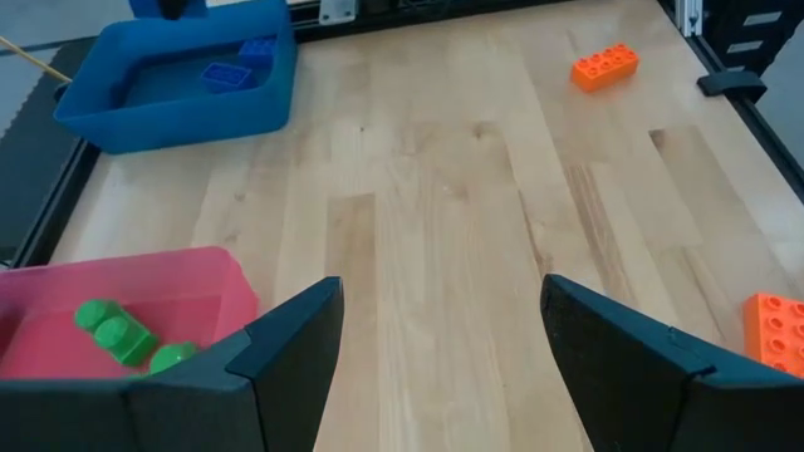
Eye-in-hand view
Moving a pointer rightward across the image, is the green block seen at (123, 338) reached after the small orange studded plastic brick seen at (607, 67)?
Answer:
no
Mirror the photo across its vertical centre line. From the small orange studded plastic brick seen at (607, 67), which way is the green block seen at (123, 338) now, right or left?
Answer:
right
Viewing this photo on a small screen that starts at the top and scrolls down, which of the green block seen at (123, 338) or the small orange studded plastic brick seen at (607, 67) comes into view first?
Answer:
the small orange studded plastic brick
